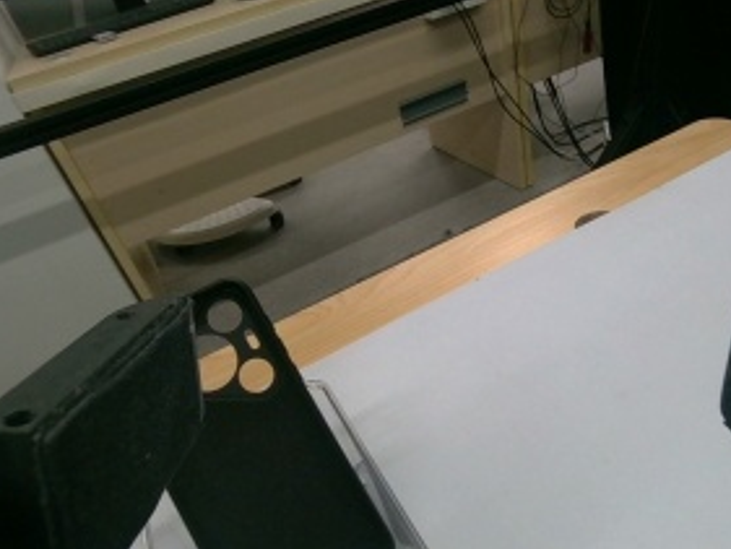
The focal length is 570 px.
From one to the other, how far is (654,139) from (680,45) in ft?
0.83

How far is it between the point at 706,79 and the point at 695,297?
1.17m

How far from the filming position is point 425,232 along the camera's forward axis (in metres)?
1.74

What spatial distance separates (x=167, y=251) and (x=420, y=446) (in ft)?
6.12

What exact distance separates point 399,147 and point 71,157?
4.416 ft

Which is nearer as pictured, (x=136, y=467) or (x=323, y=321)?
(x=136, y=467)

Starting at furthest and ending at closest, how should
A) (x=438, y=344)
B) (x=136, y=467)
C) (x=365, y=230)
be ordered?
1. (x=365, y=230)
2. (x=438, y=344)
3. (x=136, y=467)

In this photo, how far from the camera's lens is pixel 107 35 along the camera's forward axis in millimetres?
1300

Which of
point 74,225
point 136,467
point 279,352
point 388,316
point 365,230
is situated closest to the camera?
point 136,467

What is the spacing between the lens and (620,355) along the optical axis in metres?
0.35

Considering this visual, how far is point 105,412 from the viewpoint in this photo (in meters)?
0.07

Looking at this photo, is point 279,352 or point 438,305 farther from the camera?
point 438,305

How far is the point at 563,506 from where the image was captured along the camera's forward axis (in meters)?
0.28

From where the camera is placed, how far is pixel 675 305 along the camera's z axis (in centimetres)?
37.6

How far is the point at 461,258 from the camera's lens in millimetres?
520

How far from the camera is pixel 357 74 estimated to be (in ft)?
4.69

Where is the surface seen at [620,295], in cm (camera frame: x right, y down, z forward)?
(18.5, 1.5, 39.8)

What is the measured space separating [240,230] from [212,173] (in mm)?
524

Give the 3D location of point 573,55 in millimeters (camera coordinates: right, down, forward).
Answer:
(629, -660, 1670)

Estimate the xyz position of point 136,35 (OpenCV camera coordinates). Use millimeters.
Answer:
(-503, -528, 1277)

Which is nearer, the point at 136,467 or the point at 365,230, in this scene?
the point at 136,467

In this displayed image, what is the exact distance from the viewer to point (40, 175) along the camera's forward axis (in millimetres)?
1207

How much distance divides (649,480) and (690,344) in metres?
0.11
